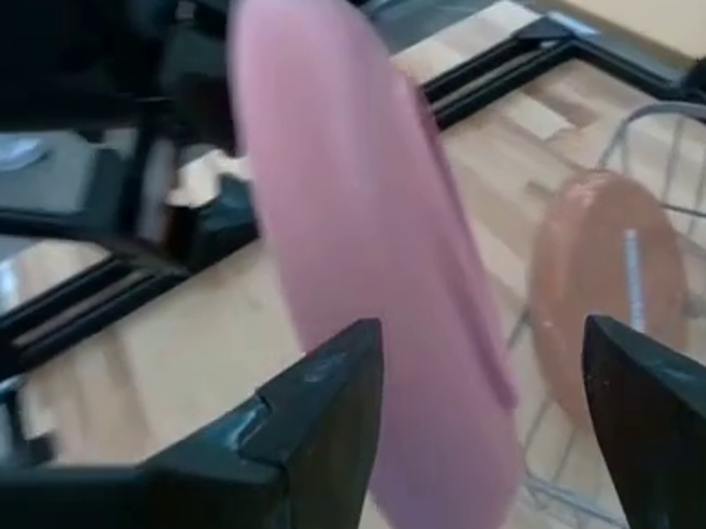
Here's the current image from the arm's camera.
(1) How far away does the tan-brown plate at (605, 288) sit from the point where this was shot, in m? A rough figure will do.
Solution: 0.36
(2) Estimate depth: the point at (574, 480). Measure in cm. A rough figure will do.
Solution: 41
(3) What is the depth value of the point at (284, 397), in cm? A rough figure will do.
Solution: 7
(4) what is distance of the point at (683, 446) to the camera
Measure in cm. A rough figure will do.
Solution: 7
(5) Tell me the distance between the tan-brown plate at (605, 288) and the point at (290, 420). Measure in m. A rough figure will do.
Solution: 0.34
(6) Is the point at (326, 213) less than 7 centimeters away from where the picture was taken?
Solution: no
